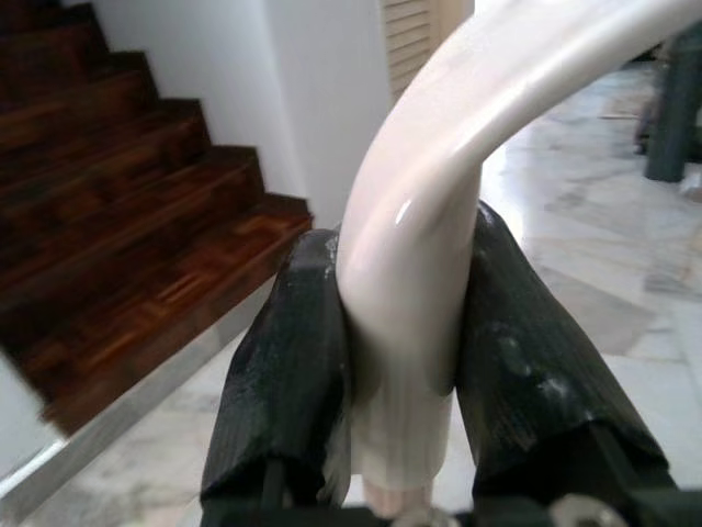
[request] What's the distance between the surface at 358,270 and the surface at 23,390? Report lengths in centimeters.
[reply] 105.3
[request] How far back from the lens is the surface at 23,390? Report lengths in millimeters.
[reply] 853
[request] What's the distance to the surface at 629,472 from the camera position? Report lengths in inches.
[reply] 2.5
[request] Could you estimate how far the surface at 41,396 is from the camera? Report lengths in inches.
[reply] 35.8
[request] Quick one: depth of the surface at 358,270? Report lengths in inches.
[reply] 2.5
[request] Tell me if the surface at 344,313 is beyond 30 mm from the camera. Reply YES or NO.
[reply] YES
